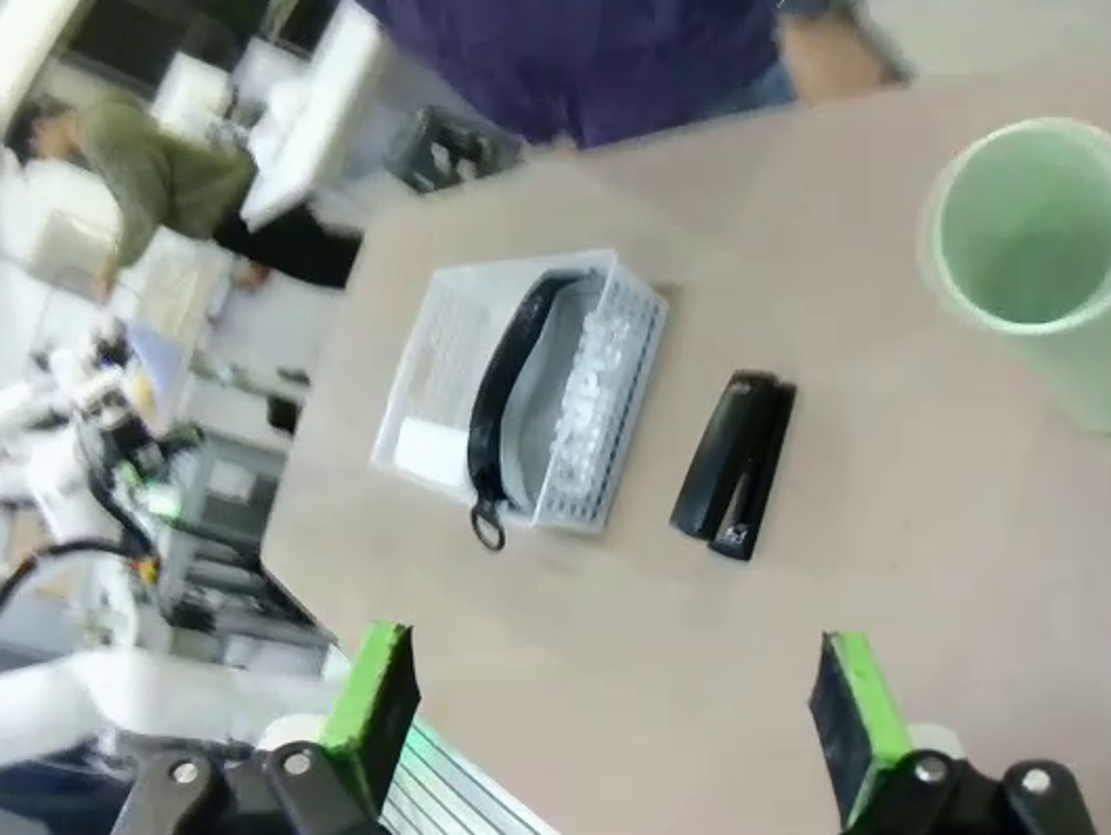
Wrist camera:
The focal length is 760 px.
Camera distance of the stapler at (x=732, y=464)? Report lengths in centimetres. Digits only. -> 44.9
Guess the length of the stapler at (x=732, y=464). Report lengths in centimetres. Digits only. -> 11.2
